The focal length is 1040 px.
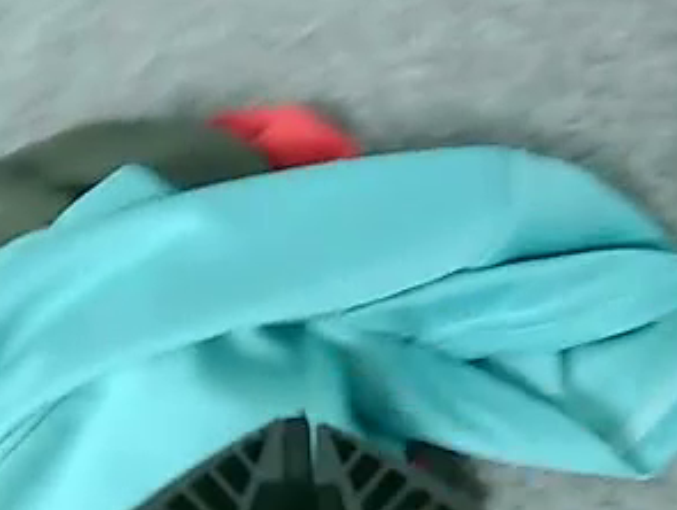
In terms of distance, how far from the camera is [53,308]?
249 mm

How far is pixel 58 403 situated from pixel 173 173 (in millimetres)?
72

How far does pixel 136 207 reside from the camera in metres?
0.260

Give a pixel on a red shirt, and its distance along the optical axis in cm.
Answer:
(288, 132), 30.1 cm

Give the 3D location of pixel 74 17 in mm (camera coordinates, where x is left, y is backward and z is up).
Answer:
(88, -352, 79)

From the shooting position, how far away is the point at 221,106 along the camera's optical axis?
334 millimetres

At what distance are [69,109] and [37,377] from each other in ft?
0.433

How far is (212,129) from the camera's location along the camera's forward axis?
296 mm

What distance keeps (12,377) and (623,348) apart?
0.160 meters

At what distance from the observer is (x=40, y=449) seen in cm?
23.5

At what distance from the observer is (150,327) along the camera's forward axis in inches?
9.63

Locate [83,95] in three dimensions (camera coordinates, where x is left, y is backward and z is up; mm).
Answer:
(84, -346, 52)

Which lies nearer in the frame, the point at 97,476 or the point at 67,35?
the point at 97,476

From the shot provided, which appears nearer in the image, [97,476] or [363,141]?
[97,476]

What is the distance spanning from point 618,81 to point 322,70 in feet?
0.298

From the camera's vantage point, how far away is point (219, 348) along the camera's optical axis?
247mm

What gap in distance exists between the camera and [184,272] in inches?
10.00
